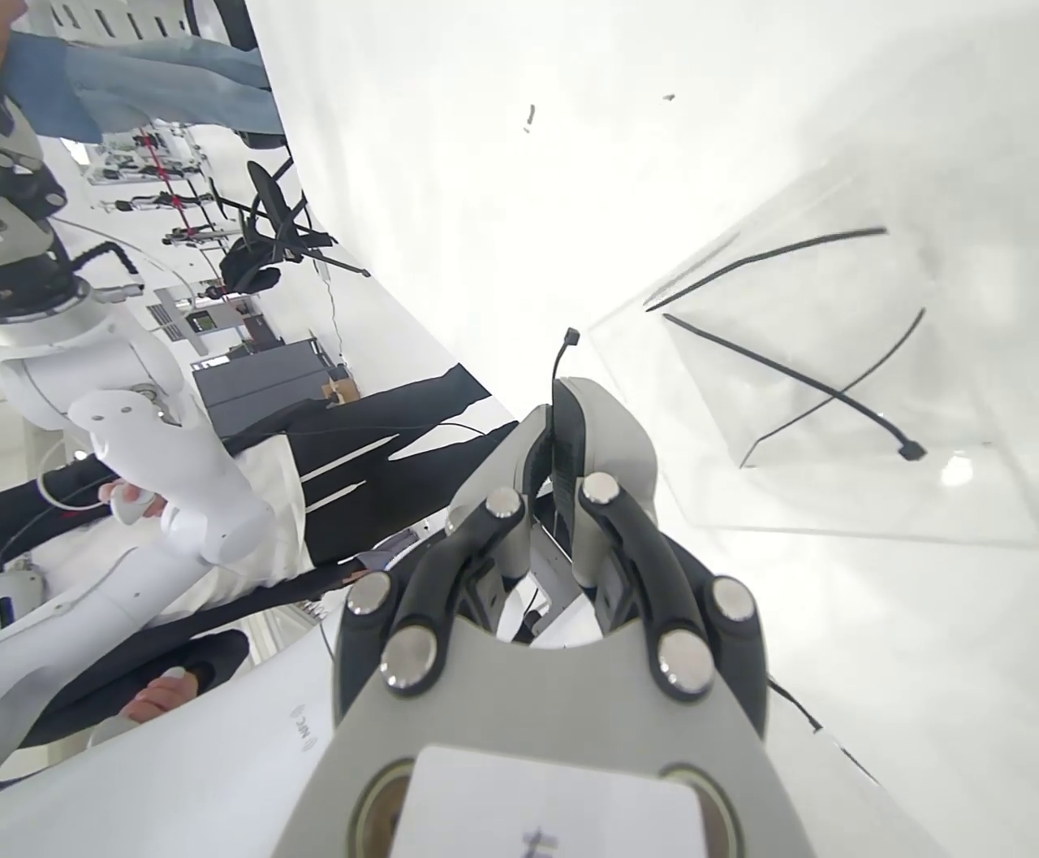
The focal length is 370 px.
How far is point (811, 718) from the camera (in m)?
0.196
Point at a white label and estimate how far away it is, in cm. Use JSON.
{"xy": [471, 805], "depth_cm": 4.2}
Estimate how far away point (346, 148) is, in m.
0.350
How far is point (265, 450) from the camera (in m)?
0.737
